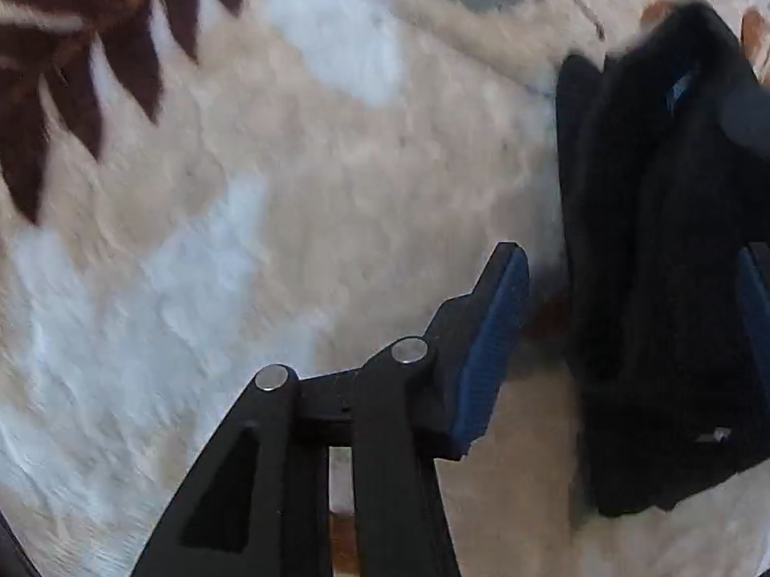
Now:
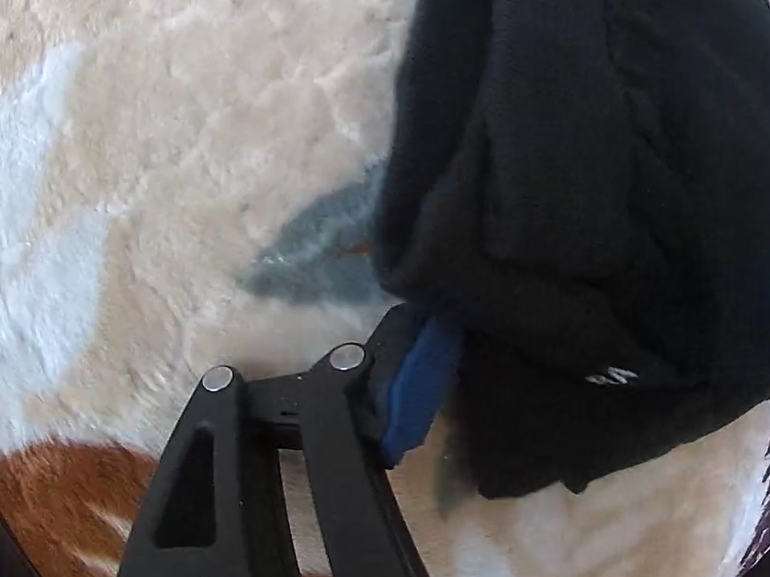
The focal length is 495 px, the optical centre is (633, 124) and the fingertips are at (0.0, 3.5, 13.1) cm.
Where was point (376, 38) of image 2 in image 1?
[512, 164]
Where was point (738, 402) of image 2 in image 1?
out of view
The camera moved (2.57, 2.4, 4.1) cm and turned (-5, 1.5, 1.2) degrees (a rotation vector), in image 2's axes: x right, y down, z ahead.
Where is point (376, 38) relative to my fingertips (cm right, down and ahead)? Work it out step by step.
Same point in image 1: (512, 164)
Lens distortion: too large to triangulate
Depth by eye ≈ 12.2 cm
Right of the camera ≈ -7.1 cm
Down from the camera ≈ -2.4 cm
From the fingertips = (right, down, depth) - fingertips = (-7.1, -2.4, 12.2) - (0.0, 3.5, 13.1) = (-7.1, -5.9, -0.9) cm
If I closed now, would that point be between the fingertips? no
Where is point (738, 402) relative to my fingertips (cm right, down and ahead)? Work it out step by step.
Same point in image 1: out of view, so can't triangulate
Depth by eye ≈ 14.3 cm
Right of the camera ≈ 3.5 cm
Down from the camera ≈ 9.3 cm
From the fingertips = (right, down, depth) - fingertips = (3.5, 9.3, 14.3) - (0.0, 3.5, 13.1) = (3.5, 5.8, 1.2) cm
If I closed now, would that point be between the fingertips? no
